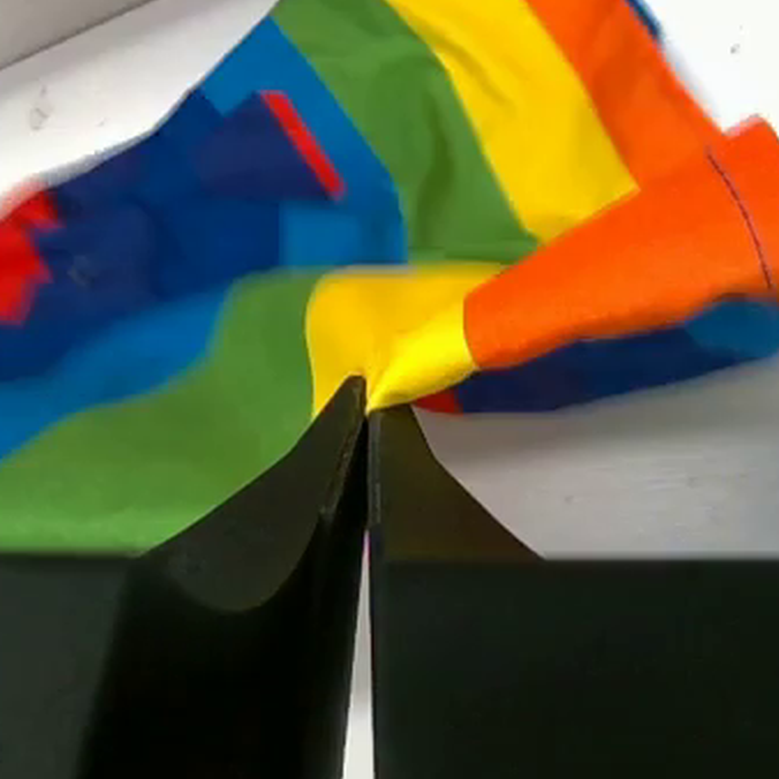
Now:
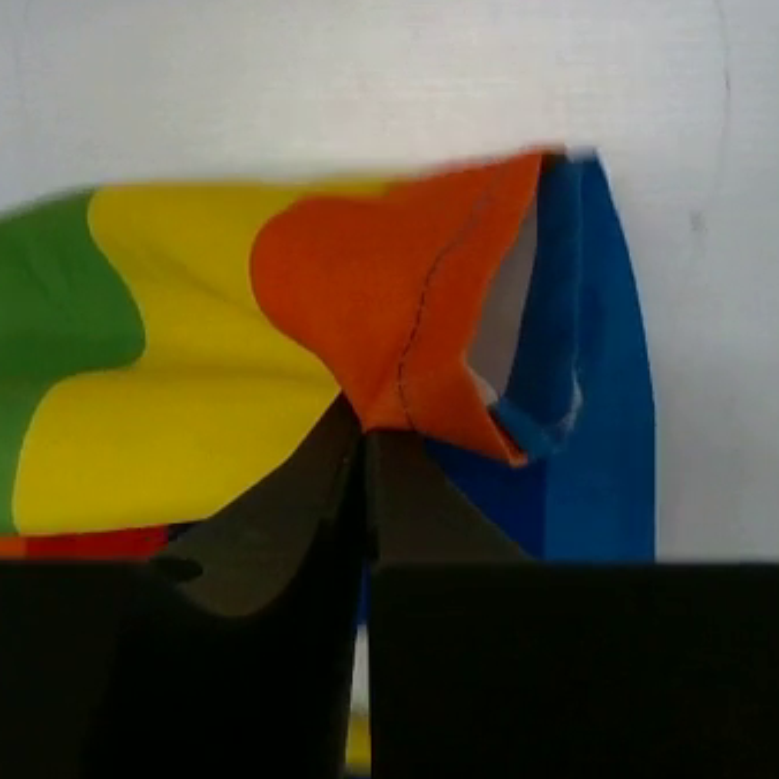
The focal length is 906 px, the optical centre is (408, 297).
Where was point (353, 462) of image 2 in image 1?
on the gripper
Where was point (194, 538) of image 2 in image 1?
on the gripper
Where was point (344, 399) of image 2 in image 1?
on the gripper
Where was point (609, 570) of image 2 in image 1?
on the gripper
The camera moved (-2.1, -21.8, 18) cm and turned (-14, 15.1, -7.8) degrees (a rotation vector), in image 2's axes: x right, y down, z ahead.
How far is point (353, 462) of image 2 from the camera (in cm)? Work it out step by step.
Match in image 1: it moves with the camera, so can't triangulate
Depth by eye ~ 10.7 cm
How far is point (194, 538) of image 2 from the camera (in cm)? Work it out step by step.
Match in image 1: it moves with the camera, so can't triangulate
Depth by eye ~ 8.4 cm
